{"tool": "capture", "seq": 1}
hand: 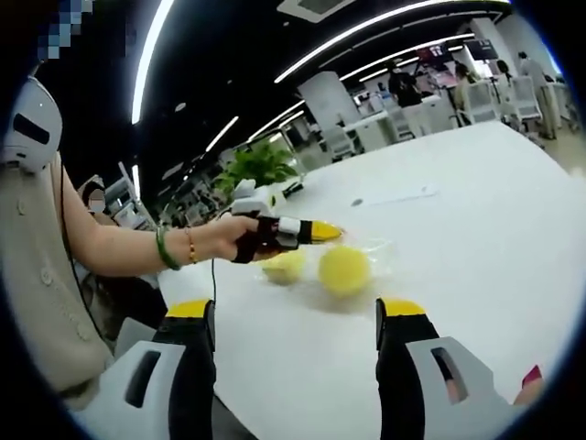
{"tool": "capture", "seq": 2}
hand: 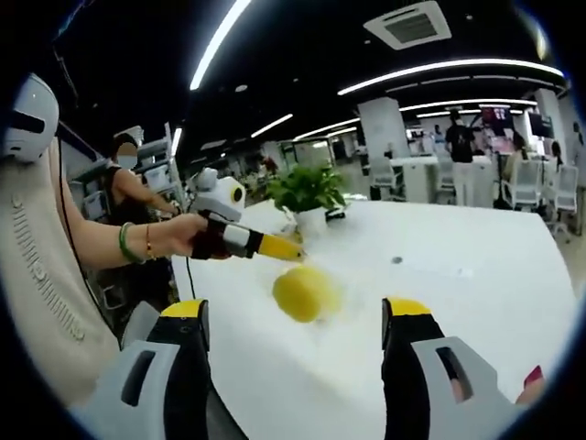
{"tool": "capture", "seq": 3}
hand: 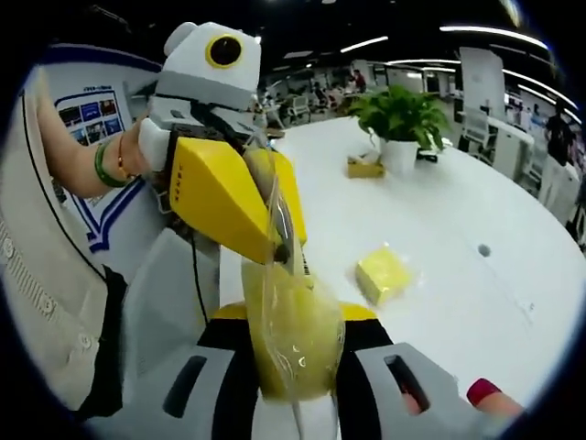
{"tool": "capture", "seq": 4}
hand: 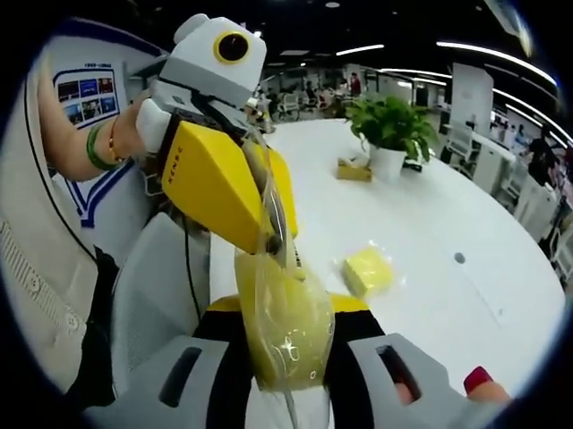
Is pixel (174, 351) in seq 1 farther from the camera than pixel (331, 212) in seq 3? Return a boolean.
false

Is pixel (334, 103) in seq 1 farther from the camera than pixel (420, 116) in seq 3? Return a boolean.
true

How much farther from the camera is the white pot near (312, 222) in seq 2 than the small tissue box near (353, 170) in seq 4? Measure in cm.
21.8cm

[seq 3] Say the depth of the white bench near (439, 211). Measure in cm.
43.3cm

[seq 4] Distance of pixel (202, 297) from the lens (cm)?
34.8cm

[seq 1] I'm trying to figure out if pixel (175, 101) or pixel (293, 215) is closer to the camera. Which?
pixel (293, 215)

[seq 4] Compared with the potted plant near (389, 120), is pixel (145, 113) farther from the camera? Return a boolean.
false

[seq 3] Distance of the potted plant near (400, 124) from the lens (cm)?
49.4cm

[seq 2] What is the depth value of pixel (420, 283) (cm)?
41.4cm

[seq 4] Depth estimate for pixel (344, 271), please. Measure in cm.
36.3cm

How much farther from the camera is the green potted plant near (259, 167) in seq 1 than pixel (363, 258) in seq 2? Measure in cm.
19.5cm

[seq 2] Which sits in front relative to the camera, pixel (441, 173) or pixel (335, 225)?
pixel (335, 225)

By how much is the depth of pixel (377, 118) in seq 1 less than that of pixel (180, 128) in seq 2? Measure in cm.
109.0cm

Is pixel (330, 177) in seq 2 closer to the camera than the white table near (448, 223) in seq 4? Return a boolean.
false

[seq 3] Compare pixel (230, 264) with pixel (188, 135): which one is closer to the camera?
pixel (188, 135)

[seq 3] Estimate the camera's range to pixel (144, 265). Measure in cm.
28.0cm

